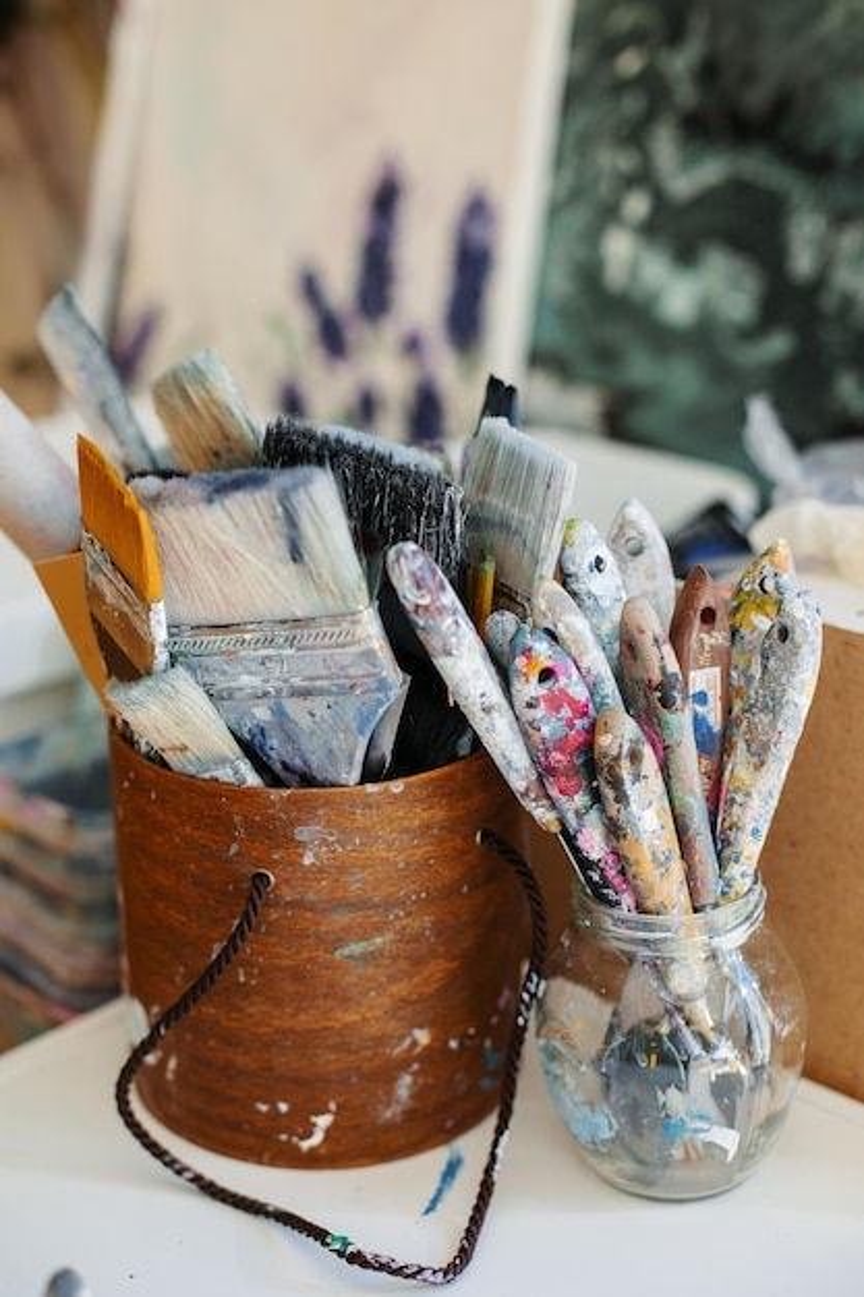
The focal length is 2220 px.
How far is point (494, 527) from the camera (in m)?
0.800
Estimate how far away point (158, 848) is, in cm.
83.9
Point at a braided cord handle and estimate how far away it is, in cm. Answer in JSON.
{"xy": [284, 1215], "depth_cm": 82.9}
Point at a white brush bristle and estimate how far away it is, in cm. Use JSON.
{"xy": [253, 545], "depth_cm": 75.1}
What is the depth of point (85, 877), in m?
1.064
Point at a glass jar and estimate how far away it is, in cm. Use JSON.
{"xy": [670, 1043], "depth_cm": 80.2}
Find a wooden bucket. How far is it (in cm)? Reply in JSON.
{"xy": [322, 958], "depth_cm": 82.4}
